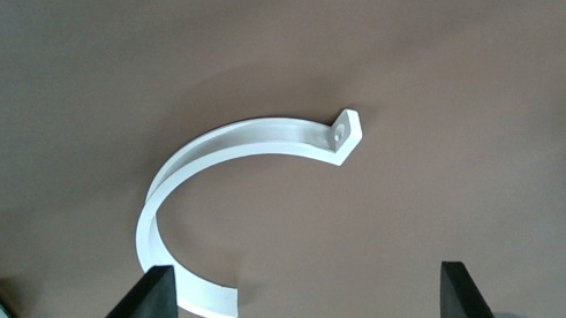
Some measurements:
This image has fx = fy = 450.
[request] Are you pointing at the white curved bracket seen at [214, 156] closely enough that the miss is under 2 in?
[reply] no
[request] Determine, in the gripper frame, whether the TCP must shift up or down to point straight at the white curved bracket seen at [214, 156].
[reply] up
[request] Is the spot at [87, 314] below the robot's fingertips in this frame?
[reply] yes
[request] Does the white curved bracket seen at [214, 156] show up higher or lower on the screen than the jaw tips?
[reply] higher
